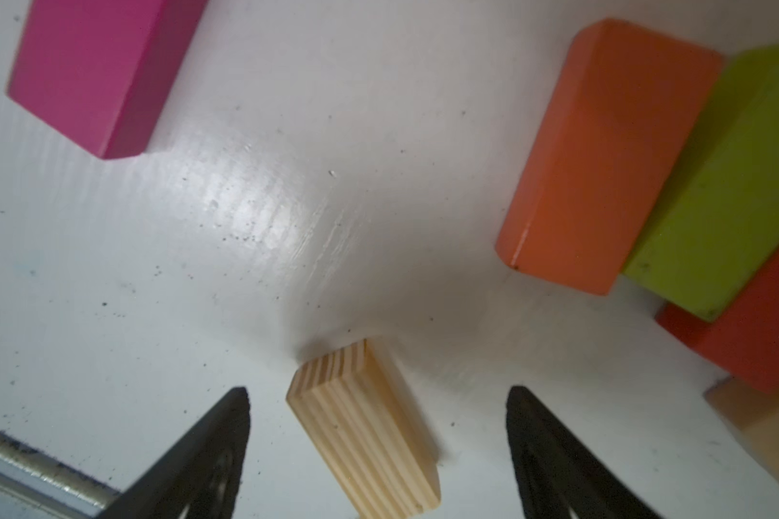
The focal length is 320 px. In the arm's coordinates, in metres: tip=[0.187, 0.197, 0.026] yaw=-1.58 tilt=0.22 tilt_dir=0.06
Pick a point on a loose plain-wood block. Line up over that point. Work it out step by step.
Loose plain-wood block: pixel (364, 426)
Where the gripper would land: (377, 378)
Gap right in the image ~ -0.004 m
Gap up in the image ~ -0.016 m
Image right, in the arm's axes = (cos(yaw), sin(yaw)) = (cos(-1.58), sin(-1.58)) = (-0.009, -1.000)
Image up, in the arm's axes = (-sin(yaw), cos(yaw)) = (1.000, -0.009)
Move = gap right * image right + gap up * image up = -0.004 * (-0.009, -1.000) + (-0.016) * (1.000, -0.009) = (-0.016, 0.004) m
Goal = tip + move = (0.187, 0.197) + (-0.016, 0.004) = (0.171, 0.201) m
Distance to move = sqrt((-0.016)**2 + 0.004**2) = 0.016 m
Lined up already (within 0.02 m)? 0.016 < 0.02, so yes
